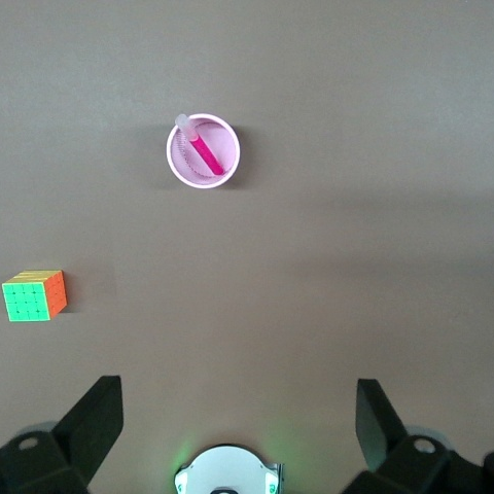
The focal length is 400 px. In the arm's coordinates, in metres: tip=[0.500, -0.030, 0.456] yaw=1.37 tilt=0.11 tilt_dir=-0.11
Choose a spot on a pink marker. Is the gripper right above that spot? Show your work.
Pink marker: at (182, 120)
Going straight down, the gripper lands at: (254, 233)
Gap right in the picture ≈ -0.078 m
Gap up in the picture ≈ 0.154 m
Picture right, in the arm's axes = (cos(yaw), sin(yaw)) = (cos(1.37), sin(1.37)) = (0.199, 0.980)
Picture up, in the arm's axes = (-sin(yaw), cos(yaw)) = (-0.980, 0.199)
Move = gap right × picture right + gap up × picture up = -0.078 × (0.199, 0.980) + 0.154 × (-0.980, 0.199) = (-0.166, -0.046) m
Goal = tip + move = (0.500, -0.030) + (-0.166, -0.046) = (0.334, -0.076) m
Distance to move = √((-0.166)² + (-0.046)²) = 0.172 m
Lined up (within 0.02 m)? 0.172 ≥ 0.02, so no
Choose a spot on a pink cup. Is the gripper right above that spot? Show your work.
Pink cup: at (196, 177)
Going straight down, the gripper lands at: (254, 233)
Gap right in the picture ≈ -0.077 m
Gap up in the picture ≈ 0.087 m
Picture right, in the arm's axes = (cos(yaw), sin(yaw)) = (cos(1.37), sin(1.37)) = (0.199, 0.980)
Picture up, in the arm's axes = (-sin(yaw), cos(yaw)) = (-0.980, 0.199)
Move = gap right × picture right + gap up × picture up = -0.077 × (0.199, 0.980) + 0.087 × (-0.980, 0.199) = (-0.101, -0.058) m
Goal = tip + move = (0.500, -0.030) + (-0.101, -0.058) = (0.399, -0.088) m
Distance to move = √((-0.101)² + (-0.058)²) = 0.116 m
Lined up (within 0.02 m)? 0.116 ≥ 0.02, so no
